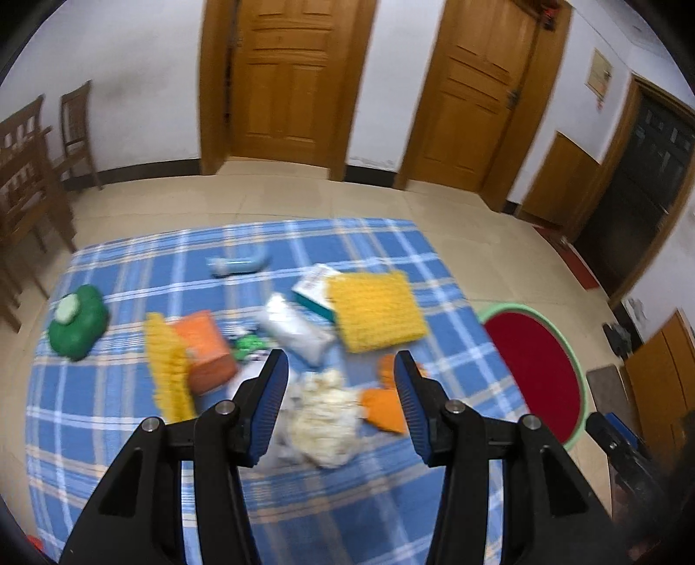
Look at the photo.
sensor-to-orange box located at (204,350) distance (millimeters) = 167
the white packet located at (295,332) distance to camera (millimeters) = 219
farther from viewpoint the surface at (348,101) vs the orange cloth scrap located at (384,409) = surface at (348,101)
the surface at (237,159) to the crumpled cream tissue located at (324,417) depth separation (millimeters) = 1574
